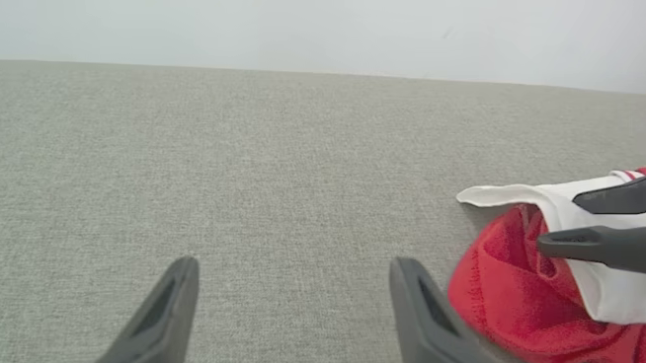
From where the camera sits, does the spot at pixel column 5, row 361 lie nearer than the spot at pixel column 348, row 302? yes
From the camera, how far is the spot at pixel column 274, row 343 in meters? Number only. 0.198
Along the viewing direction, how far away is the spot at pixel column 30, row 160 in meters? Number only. 0.272
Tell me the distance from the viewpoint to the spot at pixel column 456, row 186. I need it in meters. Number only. 0.304
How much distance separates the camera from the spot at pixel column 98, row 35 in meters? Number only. 0.562
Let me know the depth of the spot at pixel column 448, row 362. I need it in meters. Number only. 0.075
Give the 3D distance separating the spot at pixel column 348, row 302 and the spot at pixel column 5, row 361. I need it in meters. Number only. 0.144
